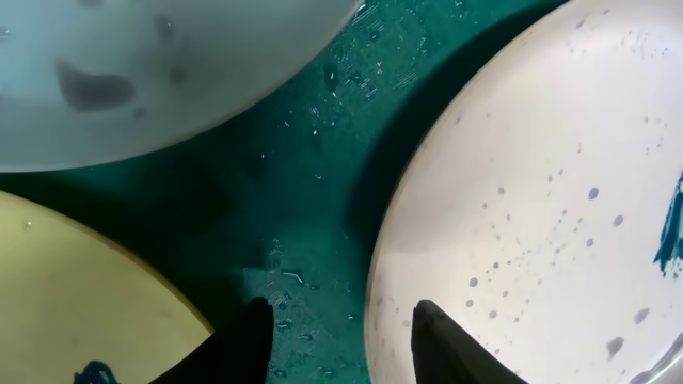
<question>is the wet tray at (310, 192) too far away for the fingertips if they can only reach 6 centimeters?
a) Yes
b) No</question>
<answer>b</answer>
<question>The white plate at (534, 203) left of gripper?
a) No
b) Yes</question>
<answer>a</answer>
